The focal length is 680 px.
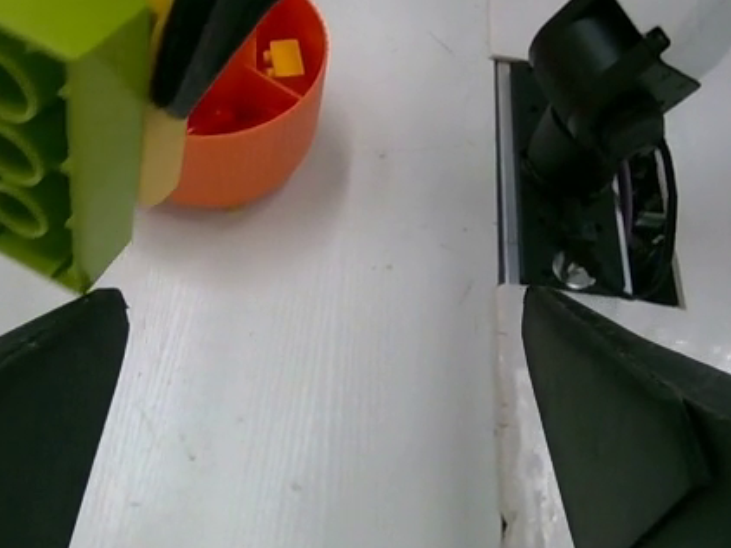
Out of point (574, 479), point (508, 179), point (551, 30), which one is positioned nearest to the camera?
point (574, 479)

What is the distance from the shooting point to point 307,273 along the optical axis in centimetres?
43.9

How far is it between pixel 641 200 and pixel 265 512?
0.338 metres

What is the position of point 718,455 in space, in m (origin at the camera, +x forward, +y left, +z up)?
(0.075, -0.038, -0.019)

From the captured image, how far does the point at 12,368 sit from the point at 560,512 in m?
0.356

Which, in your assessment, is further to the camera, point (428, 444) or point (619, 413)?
point (428, 444)

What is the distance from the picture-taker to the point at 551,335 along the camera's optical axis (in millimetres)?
133

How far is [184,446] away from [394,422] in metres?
0.120

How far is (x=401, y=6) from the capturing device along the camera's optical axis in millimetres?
560

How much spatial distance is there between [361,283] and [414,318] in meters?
0.041

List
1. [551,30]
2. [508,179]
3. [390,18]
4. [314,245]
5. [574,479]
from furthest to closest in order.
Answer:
[390,18] → [508,179] → [314,245] → [551,30] → [574,479]

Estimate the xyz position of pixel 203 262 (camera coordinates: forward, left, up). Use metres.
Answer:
(0.432, 0.104, 0.007)

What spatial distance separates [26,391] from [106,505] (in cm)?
28.9

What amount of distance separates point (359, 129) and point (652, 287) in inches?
9.13

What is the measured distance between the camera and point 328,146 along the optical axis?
48.6cm

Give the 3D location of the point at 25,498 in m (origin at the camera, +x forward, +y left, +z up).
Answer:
(0.107, 0.054, -0.035)

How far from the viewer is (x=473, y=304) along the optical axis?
0.446 m

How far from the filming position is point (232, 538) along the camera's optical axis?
1.198 ft

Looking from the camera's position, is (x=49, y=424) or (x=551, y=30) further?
(x=551, y=30)

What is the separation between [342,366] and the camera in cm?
41.5

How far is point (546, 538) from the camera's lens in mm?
387

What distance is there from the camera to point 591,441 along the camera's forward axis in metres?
0.113

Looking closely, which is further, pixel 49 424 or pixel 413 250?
pixel 413 250
